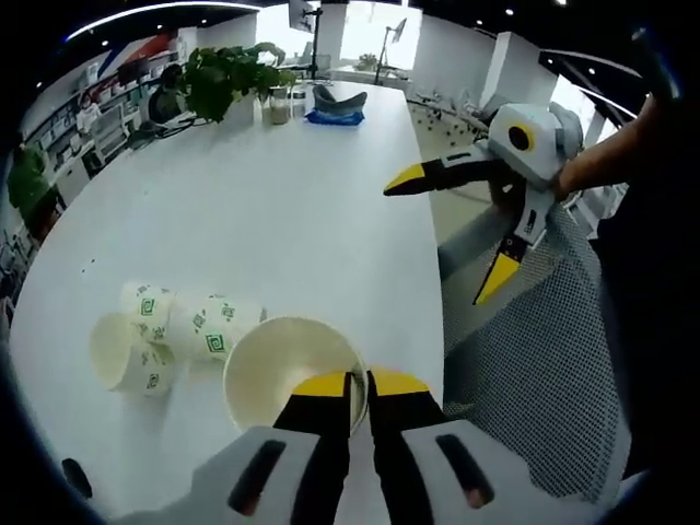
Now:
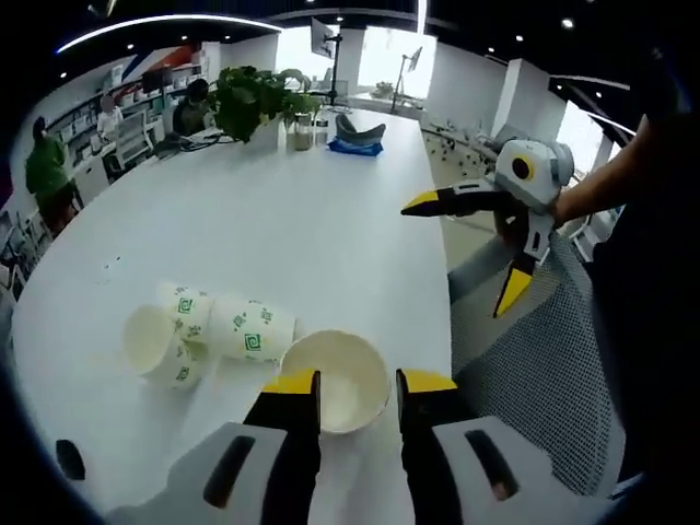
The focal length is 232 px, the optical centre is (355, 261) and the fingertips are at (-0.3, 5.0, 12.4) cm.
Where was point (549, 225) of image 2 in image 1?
[548, 203]
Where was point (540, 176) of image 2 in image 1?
[542, 148]
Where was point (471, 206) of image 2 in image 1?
[463, 178]
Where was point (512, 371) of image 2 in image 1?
[507, 354]
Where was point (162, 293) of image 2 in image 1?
[125, 296]
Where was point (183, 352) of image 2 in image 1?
[148, 359]
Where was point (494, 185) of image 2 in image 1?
[488, 152]
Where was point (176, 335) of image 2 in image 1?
[142, 339]
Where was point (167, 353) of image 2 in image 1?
[130, 363]
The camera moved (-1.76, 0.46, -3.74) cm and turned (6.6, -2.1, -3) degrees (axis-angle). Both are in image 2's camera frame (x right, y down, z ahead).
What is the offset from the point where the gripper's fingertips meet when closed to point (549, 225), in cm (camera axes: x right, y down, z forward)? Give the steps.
In image 1: (548, 203)
Lens distortion: too large to triangulate
Estimated depth ≈ 18.5 cm
Right of the camera ≈ 21.3 cm
Down from the camera ≈ -4.0 cm
Offset = (right, down, depth) − fingertips = (21.3, -4.0, 18.5) − (-0.3, 5.0, 12.4) = (21.6, -9.0, 6.1) cm
Between the fingers? no
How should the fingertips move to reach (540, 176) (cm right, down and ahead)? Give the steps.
In image 1: (542, 148)
Lens distortion: too large to triangulate
Estimated depth ≈ 15.7 cm
Right of the camera ≈ 17.8 cm
Down from the camera ≈ -8.2 cm
Offset = (right, down, depth) − fingertips = (17.8, -8.2, 15.7) − (-0.3, 5.0, 12.4) = (18.1, -13.2, 3.3) cm
Between the fingers? no
